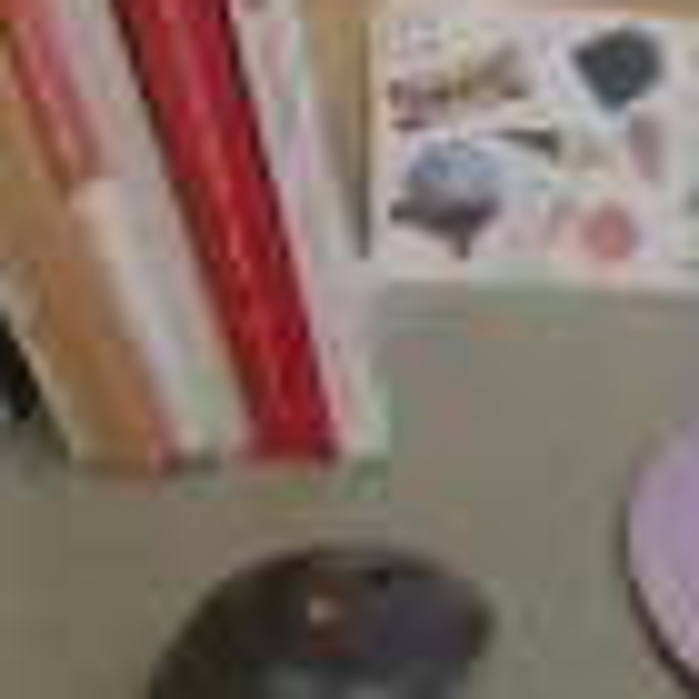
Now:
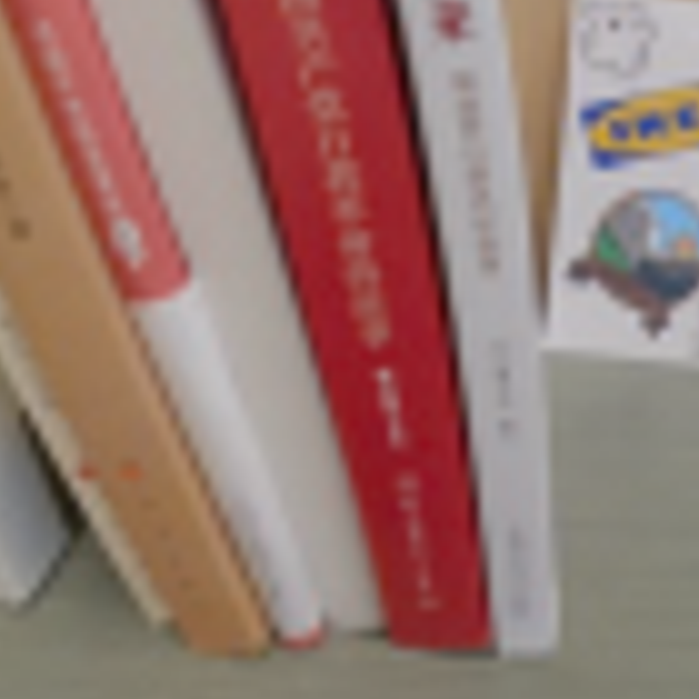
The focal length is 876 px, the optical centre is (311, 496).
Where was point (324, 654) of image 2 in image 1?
[212, 472]
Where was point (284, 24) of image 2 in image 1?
[158, 10]
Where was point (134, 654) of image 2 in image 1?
[69, 485]
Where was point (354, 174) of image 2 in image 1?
[203, 96]
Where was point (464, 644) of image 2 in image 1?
[313, 449]
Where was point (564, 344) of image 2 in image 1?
[390, 274]
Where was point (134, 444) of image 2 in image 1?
[68, 295]
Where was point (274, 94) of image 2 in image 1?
[154, 51]
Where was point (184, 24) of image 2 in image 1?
[99, 14]
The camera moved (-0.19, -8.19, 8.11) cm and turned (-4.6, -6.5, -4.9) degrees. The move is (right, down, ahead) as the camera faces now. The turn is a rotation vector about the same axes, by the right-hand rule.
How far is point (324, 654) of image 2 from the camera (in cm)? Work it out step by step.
Match in image 1: (212, 472)
Lens distortion: small
With the camera's turn undone = (212, 472) rotated by (4.6, 6.5, 4.9) degrees = (317, 398)
Disparity in y = 398 − 654 = -256 px
Pixels from centre = 398 − 496 = -98 px
Depth = (focal length × move down − pixels from centre × move ahead) / disparity = (876 × (-8.19) − (-98) × 8.11) / (-256) = (-7174.44 − (-794.78)) / (-256) = -6379.66 / (-256) = 24.9 cm
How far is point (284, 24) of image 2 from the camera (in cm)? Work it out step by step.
Match in image 1: (158, 10)
Lens distortion: too large to triangulate
Depth by eye ≈ 13.5 cm
